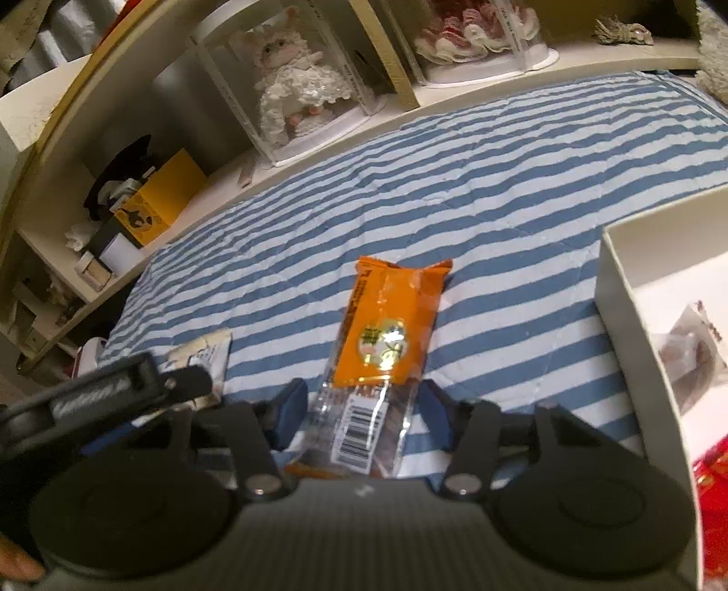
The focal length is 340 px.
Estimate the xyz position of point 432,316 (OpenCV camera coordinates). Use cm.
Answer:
(3.6, 0.4, 17.4)

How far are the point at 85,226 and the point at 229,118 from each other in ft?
1.244

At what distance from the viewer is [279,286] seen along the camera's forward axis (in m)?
0.242

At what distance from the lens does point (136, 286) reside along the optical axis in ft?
1.420

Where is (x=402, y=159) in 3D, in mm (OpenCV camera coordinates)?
(34, -130, 273)

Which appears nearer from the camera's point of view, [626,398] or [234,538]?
[234,538]

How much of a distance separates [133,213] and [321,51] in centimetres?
40.8

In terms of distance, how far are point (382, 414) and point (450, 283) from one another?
8.6 centimetres

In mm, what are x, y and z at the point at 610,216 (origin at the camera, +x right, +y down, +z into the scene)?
(147, -55, 156)

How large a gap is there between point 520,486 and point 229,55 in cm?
45.9

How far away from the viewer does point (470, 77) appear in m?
0.313

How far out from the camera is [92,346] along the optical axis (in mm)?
502

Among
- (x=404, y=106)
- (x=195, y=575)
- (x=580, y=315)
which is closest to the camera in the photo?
(x=195, y=575)

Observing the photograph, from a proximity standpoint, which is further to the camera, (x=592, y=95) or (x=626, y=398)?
(x=592, y=95)

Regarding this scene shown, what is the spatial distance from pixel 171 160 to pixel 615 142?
67.3 cm

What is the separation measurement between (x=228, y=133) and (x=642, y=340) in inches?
28.87

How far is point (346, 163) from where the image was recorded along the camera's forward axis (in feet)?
1.029

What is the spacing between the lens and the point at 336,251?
0.774 feet

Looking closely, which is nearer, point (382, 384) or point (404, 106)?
point (382, 384)

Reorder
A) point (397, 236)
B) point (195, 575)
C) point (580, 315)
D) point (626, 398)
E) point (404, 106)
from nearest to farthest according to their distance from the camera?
point (195, 575), point (626, 398), point (580, 315), point (397, 236), point (404, 106)

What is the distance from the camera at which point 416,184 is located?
24.4 centimetres

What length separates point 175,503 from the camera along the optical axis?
0.046 metres

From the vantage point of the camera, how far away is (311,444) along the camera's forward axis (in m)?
0.138
